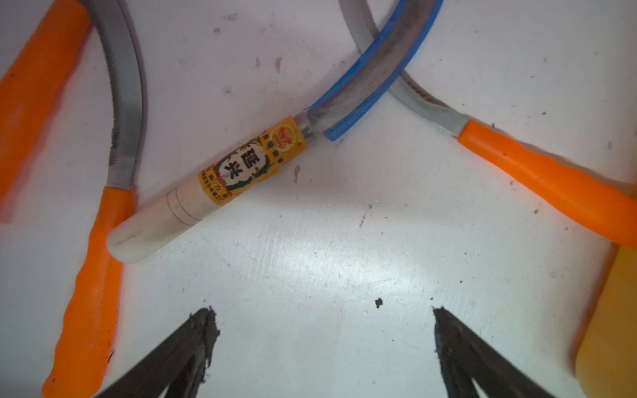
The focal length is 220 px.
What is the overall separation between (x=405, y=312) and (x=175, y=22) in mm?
241

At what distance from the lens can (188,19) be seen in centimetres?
12.9

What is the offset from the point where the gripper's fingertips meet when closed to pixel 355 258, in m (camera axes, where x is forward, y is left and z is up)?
(0.069, -0.027, 0.007)

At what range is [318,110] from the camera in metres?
0.134

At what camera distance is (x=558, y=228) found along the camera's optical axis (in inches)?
6.70

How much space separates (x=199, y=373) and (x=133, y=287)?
112mm

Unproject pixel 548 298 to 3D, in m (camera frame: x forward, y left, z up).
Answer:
(0.181, -0.188, -0.078)

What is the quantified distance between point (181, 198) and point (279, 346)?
127 millimetres

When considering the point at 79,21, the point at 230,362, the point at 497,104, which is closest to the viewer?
the point at 79,21

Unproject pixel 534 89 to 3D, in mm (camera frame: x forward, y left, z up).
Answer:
(149, -145, 67)

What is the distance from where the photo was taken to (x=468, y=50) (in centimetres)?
14.2

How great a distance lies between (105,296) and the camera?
0.147 m

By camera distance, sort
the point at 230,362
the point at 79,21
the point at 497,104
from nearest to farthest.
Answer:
the point at 79,21 < the point at 497,104 < the point at 230,362

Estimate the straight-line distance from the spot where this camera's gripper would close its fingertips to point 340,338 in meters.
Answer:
0.100

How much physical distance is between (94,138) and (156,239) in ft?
0.236

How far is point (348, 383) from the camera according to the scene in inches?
7.27

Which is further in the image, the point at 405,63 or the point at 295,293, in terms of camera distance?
the point at 295,293

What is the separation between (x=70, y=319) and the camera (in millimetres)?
144

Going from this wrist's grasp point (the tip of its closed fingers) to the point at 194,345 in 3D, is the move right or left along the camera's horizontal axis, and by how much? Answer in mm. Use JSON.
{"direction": "left", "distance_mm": 46}

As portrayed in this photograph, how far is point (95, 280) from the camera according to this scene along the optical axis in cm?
14.2

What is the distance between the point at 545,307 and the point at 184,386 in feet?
0.844

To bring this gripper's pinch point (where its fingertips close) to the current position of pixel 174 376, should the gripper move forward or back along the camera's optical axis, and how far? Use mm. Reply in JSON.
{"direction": "back", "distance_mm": 23}

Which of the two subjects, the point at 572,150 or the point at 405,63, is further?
the point at 572,150

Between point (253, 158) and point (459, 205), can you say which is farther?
point (459, 205)

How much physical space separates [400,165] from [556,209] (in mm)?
127

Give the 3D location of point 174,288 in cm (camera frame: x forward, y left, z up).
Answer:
(16.0, 10.3, -6.2)

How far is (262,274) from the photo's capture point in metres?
0.162
